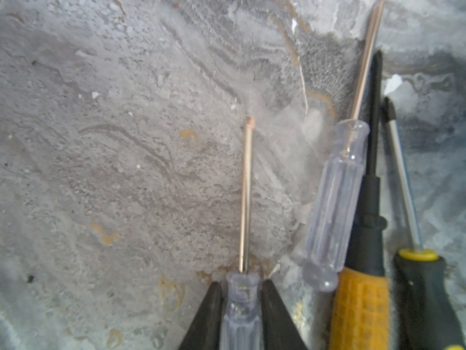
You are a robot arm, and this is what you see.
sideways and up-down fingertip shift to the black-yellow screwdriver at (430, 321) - right by 3.3 in, down by 0.1 in
